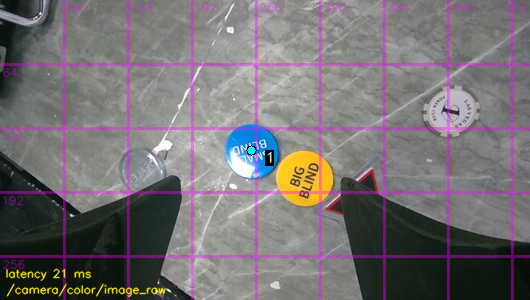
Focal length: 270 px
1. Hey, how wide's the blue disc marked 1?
50 mm
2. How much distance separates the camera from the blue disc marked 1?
245 mm
